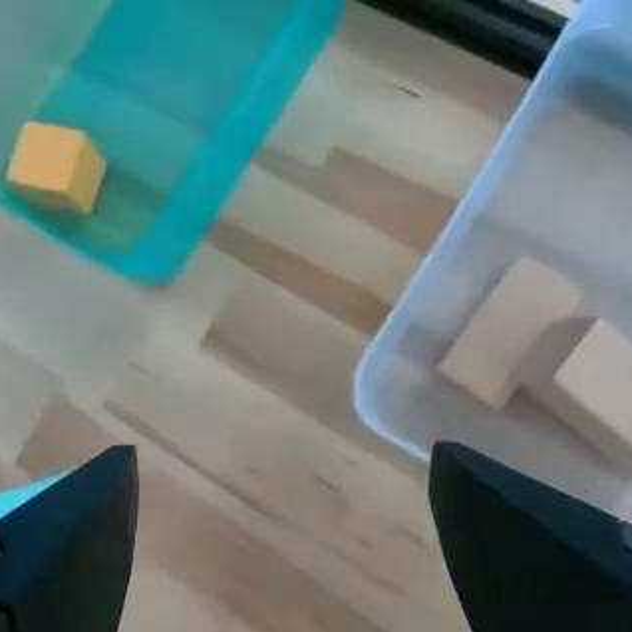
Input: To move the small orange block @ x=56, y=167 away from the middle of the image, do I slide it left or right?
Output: Left.
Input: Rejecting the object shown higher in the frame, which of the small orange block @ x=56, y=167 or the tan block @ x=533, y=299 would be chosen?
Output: The tan block.
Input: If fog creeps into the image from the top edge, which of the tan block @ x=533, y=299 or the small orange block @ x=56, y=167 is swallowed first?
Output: The small orange block.
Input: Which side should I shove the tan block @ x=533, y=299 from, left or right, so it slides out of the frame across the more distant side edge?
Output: Right.
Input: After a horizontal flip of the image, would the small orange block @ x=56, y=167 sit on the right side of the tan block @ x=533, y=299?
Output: Yes.
